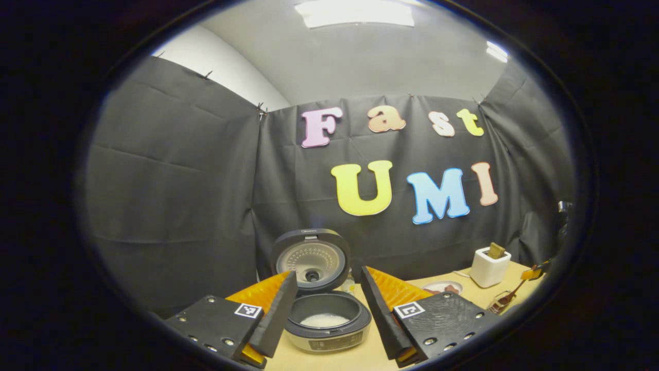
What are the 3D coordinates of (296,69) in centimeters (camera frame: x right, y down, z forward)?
(-54.0, -221.3, 201.8)

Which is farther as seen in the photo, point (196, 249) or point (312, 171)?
point (312, 171)

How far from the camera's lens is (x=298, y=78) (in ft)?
7.302

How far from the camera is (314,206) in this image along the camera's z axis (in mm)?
976

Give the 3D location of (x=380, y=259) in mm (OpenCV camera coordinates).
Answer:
(292, 467, 821)

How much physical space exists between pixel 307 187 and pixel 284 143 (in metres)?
0.445

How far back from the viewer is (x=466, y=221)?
726 mm

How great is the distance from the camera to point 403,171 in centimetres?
89.3

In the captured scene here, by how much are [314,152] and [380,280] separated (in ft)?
3.415

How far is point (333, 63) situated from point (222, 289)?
319.4 cm

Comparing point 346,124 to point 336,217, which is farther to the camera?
point 346,124

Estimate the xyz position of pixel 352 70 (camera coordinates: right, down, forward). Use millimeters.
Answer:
(367, -2123, 1971)

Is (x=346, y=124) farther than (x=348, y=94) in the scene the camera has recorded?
No

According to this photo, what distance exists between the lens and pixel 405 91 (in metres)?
2.164

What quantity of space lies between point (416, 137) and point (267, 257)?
1.337 meters

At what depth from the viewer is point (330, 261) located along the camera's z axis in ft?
1.655

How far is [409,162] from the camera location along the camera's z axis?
2.943 feet

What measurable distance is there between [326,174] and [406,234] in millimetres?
628

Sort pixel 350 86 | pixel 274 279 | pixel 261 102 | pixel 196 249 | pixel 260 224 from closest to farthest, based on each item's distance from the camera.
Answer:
pixel 274 279, pixel 196 249, pixel 260 224, pixel 261 102, pixel 350 86

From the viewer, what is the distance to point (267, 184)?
107.6cm

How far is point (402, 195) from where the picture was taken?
0.863 metres

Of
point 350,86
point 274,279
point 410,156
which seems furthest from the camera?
point 350,86

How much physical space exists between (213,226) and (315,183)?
2.252 feet
